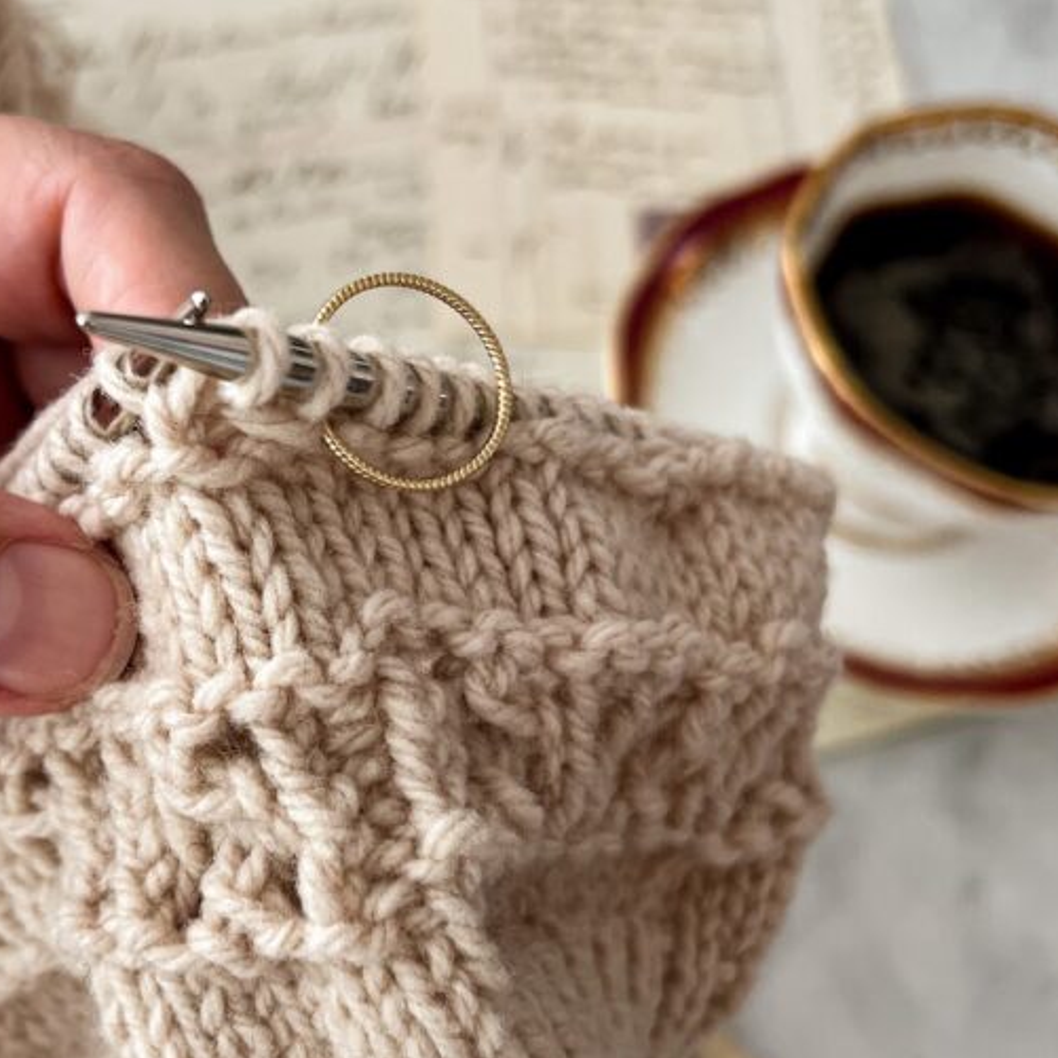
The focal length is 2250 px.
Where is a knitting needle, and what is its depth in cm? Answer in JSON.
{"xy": [222, 351], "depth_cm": 23.5}
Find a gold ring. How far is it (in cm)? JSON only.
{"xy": [490, 353], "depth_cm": 25.8}
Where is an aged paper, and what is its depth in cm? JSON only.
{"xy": [619, 9], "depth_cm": 44.0}
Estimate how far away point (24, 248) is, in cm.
30.9
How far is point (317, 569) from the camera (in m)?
0.25
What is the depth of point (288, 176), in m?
0.42
